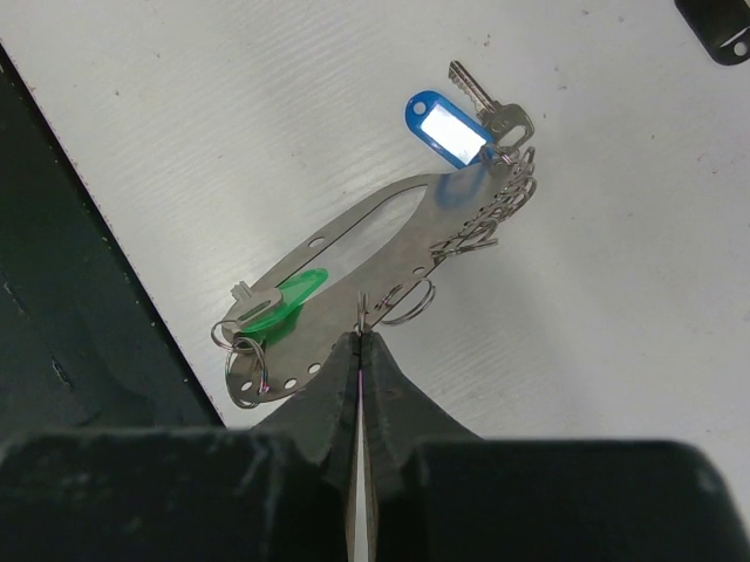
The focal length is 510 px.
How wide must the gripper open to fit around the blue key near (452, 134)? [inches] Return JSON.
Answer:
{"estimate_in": 1}
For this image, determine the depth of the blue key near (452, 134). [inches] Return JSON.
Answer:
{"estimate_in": 10}
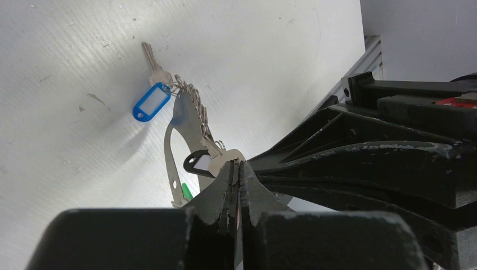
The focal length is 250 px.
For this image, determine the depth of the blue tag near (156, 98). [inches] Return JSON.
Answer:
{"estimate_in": 11}
